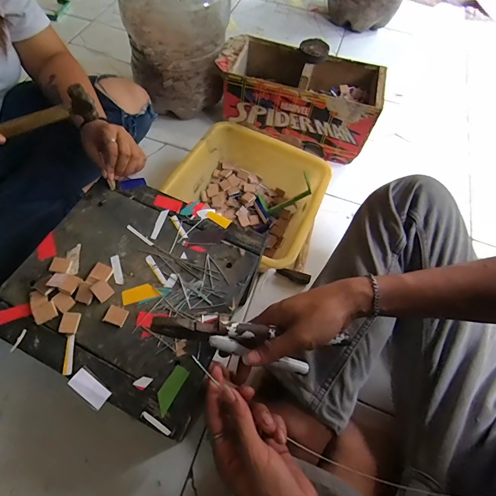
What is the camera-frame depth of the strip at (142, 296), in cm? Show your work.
Edges: (122, 304), (162, 292)
True size parallel to the image plane ≈ 5.3 cm
Size in the image = sqrt((162 - 122)^2 + (304 - 292)^2) = 42 px
Focal length ≈ 340 px
Distance = focal length * true size / size in the image = 340 * 5.3 / 42 = 42.9 cm
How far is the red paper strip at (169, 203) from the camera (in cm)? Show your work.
Edges: (154, 199), (181, 208)
True size parallel to the image plane ≈ 4.3 cm
Size in the image = sqrt((181 - 154)^2 + (208 - 199)^2) = 28 px
Distance = focal length * true size / size in the image = 340 * 4.3 / 28 = 52.2 cm
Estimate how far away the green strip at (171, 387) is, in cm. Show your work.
Edges: (186, 369), (160, 414)
True size parallel to the image plane ≈ 5.8 cm
Size in the image = sqrt((186 - 160)^2 + (414 - 369)^2) = 52 px
Distance = focal length * true size / size in the image = 340 * 5.8 / 52 = 37.9 cm
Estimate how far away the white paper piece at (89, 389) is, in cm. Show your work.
Edges: (74, 374), (104, 403)
True size parallel to the image plane ≈ 4.6 cm
Size in the image = sqrt((104 - 74)^2 + (403 - 374)^2) = 42 px
Distance = focal length * true size / size in the image = 340 * 4.6 / 42 = 37.2 cm
